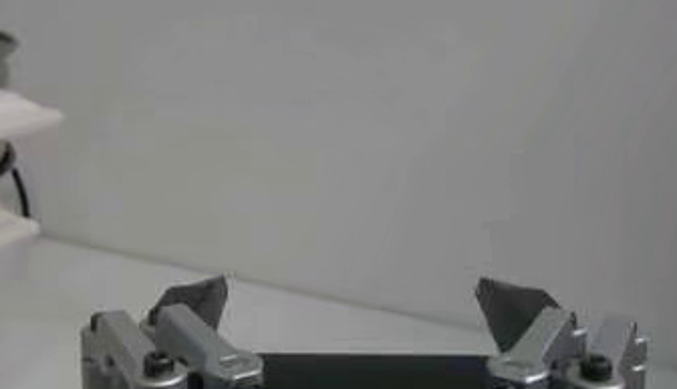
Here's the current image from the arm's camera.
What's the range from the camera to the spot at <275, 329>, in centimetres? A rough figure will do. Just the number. 56
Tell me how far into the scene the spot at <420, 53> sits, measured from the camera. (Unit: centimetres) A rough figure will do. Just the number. 56
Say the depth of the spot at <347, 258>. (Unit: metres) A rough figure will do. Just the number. 0.62
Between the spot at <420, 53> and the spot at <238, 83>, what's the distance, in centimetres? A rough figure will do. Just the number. 17
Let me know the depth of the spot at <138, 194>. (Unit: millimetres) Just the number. 641
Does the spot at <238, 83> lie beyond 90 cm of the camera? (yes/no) no
